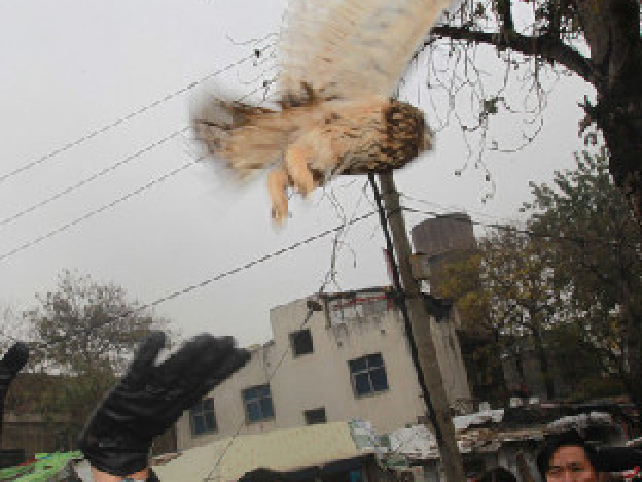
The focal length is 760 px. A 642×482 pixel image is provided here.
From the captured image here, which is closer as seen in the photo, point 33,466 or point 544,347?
point 33,466

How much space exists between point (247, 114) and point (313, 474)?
21.6m

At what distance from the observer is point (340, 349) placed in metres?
32.2

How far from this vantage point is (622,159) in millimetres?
5567

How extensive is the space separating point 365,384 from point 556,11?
2688 centimetres

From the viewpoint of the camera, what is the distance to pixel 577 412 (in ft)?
86.6

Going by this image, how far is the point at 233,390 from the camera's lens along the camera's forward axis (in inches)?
1312

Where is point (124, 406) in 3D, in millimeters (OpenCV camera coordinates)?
(-467, 393, 1748)

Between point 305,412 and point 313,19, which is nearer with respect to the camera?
point 313,19

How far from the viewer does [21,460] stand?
2783 cm

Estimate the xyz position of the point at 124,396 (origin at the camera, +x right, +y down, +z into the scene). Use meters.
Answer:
(-0.47, 0.37, 1.75)

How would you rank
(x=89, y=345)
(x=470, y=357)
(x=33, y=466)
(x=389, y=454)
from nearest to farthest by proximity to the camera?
1. (x=33, y=466)
2. (x=389, y=454)
3. (x=89, y=345)
4. (x=470, y=357)

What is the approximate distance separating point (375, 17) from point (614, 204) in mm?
27961

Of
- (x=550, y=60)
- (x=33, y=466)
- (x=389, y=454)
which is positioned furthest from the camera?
(x=389, y=454)

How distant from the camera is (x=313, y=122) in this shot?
2.79 meters

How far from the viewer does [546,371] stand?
111ft

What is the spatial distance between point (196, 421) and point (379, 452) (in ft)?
41.1

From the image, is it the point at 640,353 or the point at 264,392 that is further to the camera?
the point at 264,392

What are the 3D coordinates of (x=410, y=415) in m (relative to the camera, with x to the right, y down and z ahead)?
(3.51, 6.93, 30.26)

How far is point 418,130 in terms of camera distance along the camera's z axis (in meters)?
3.34

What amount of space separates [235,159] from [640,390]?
27.5m

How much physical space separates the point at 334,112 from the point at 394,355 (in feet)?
95.1

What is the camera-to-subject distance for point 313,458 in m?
22.9
